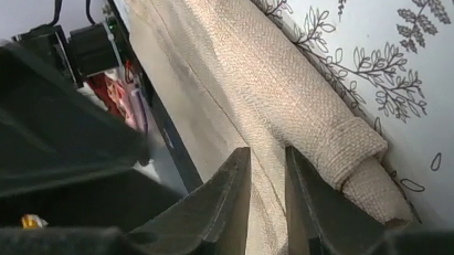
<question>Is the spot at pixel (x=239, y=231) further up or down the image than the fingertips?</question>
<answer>In the image, the spot at pixel (x=239, y=231) appears further down.</answer>
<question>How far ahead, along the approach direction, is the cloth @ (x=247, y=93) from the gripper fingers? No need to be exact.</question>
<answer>The cloth @ (x=247, y=93) is 1 centimeter ahead.</answer>
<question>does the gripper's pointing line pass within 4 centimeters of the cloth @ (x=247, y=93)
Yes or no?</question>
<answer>Yes</answer>
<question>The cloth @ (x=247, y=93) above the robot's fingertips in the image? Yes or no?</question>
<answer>Yes.</answer>
